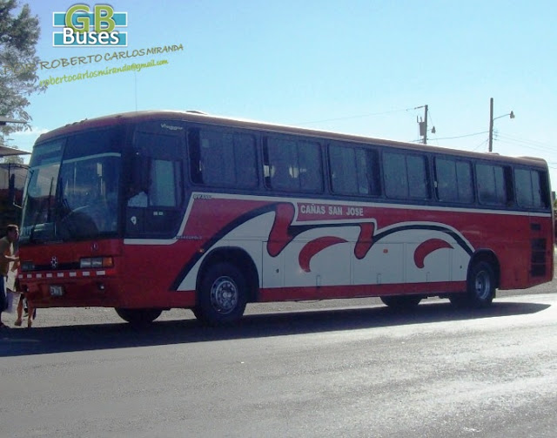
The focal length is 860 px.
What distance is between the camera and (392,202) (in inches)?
691

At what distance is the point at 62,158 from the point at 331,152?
206 inches

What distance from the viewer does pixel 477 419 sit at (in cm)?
736

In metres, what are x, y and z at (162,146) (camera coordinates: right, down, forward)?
(-1.78, -1.10, 13.12)

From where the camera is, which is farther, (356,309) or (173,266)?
(356,309)

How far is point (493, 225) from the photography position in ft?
66.3

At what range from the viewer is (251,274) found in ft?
47.7

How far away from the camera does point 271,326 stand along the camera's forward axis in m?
14.7

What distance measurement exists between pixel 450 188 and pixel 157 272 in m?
8.56

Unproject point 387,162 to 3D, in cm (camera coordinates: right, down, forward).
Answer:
(224, -116, 1759)

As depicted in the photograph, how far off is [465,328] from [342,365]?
4.84 meters

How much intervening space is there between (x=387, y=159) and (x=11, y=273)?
507 inches

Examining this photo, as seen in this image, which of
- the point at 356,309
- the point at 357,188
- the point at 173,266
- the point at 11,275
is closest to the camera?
the point at 173,266

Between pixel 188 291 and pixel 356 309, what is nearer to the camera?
pixel 188 291

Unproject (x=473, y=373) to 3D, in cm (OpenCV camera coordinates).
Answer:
(219, 172, 959)

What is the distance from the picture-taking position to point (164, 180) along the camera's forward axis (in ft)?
43.0

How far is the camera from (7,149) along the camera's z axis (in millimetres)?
27922

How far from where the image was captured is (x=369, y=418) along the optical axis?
7.31 metres

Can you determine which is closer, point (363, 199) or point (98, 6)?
point (363, 199)

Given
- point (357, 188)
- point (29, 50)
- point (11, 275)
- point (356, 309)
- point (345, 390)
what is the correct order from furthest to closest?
point (29, 50) → point (11, 275) → point (356, 309) → point (357, 188) → point (345, 390)

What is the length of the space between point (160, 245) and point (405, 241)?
657cm

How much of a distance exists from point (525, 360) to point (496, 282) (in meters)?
10.1

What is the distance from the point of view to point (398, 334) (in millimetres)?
13297
